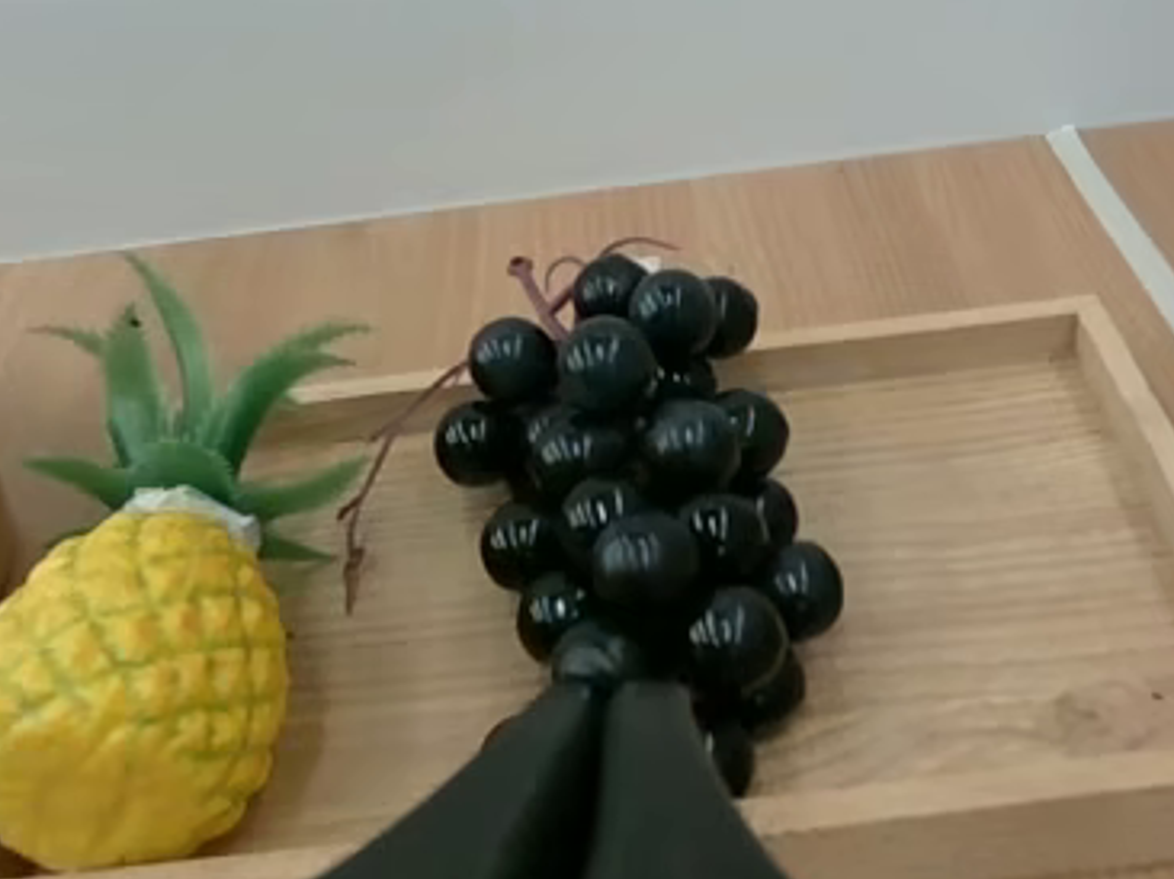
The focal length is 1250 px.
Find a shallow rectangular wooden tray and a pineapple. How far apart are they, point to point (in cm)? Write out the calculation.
Shallow rectangular wooden tray: pixel (1066, 681), depth ~ 26.0 cm
Pineapple: pixel (117, 697), depth ~ 21.2 cm
Gap in the image plane ~ 17.6 cm
Depth gap = 26.0 - 21.2 = 4.8 cm
Straight-line distance = sqrt(gap in the image plane**2 + depth gap**2) = sqrt(17.6**2 + 4.8**2) = 18.2 cm
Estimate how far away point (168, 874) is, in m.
0.22
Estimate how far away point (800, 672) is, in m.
0.25
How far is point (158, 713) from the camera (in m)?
0.21
